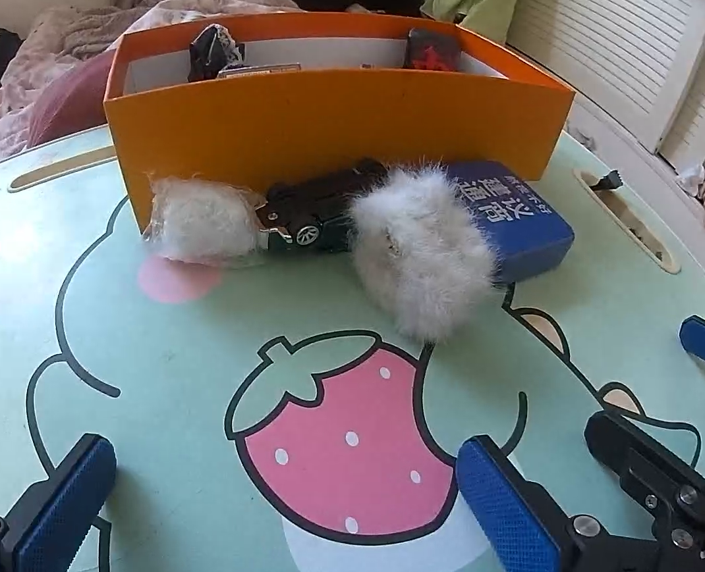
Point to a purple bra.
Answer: not in the image
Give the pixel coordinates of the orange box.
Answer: 333,137
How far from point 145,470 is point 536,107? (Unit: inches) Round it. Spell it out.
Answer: ten inches
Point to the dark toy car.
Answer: 319,206
